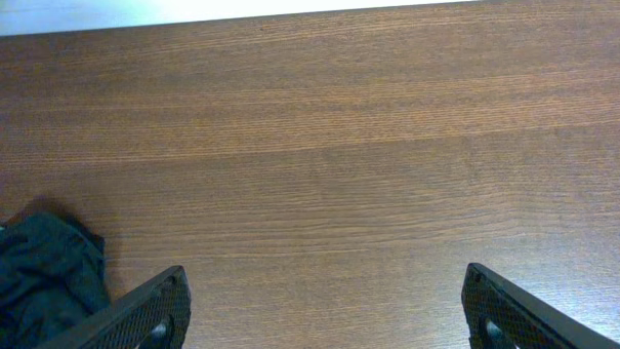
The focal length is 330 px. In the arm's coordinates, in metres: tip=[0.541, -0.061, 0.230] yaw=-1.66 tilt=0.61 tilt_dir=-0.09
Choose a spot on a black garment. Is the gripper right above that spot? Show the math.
Black garment: pixel (53, 293)
Spot straight below the gripper: (327, 236)
Offset right in the picture ≈ -0.247 m
Offset up in the picture ≈ -0.053 m
Picture right, in the arm's axes = (cos(yaw), sin(yaw)) = (cos(-1.66), sin(-1.66)) = (-0.089, -0.996)
Picture up, in the arm's axes = (-sin(yaw), cos(yaw)) = (0.996, -0.089)
Move = offset right · picture right + offset up · picture up = -0.247 · (-0.089, -0.996) + (-0.053) · (0.996, -0.089) = (-0.031, 0.251) m
Target = tip + move = (0.541, -0.061) + (-0.031, 0.251) = (0.510, 0.190) m
Distance to move = √((-0.031)² + 0.251²) = 0.253 m
Lined up (within 0.02 m)? 0.253 ≥ 0.02, so no
